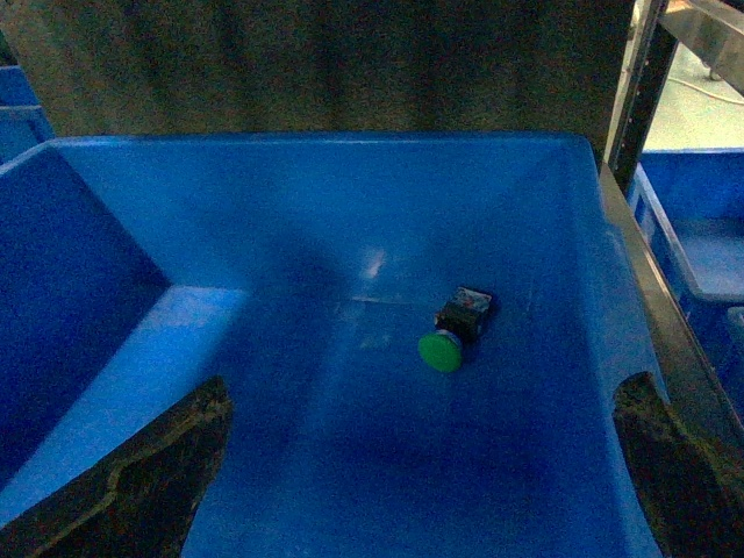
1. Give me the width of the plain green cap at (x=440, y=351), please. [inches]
1.3 in.
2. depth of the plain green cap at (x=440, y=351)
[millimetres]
354 mm.
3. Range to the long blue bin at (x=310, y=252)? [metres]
0.413 m.
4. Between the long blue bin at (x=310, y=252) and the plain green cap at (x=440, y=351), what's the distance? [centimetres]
14.7 cm.
